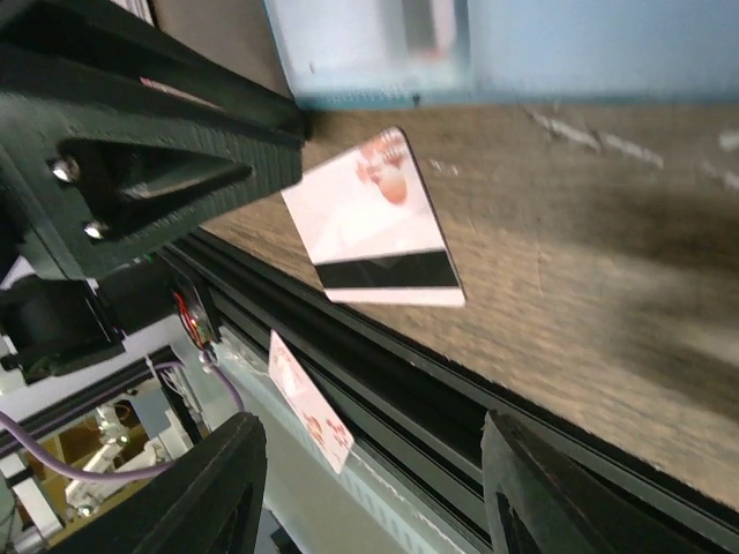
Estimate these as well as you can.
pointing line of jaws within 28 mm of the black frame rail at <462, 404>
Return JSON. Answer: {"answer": false}
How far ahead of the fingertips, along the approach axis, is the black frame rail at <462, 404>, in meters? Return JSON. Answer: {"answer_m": 0.06}
